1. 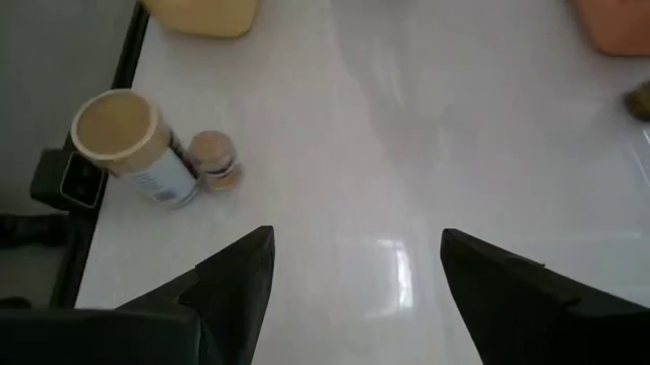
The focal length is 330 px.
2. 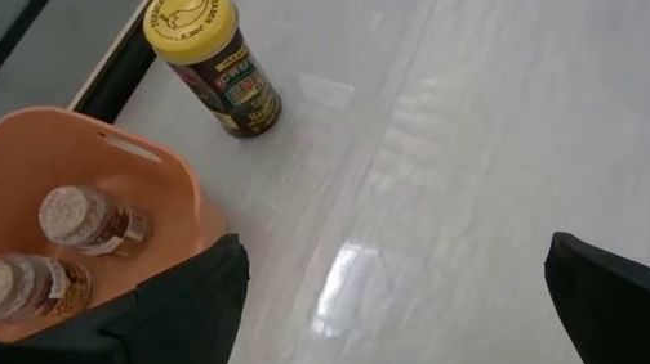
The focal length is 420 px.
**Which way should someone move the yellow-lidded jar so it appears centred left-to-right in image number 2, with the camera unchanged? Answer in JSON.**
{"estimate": "right"}

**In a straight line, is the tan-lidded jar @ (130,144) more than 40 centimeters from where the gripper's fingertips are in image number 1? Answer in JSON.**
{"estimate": false}

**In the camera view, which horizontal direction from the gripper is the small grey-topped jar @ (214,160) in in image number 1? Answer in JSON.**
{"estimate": "left"}

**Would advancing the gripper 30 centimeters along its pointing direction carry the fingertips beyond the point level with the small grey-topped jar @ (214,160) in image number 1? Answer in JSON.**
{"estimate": true}

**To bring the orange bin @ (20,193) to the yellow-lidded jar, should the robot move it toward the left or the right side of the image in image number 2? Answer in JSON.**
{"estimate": "right"}

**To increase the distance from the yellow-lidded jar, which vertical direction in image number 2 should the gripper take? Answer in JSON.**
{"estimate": "down"}

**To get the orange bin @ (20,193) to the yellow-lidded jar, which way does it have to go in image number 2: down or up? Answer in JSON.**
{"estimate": "up"}

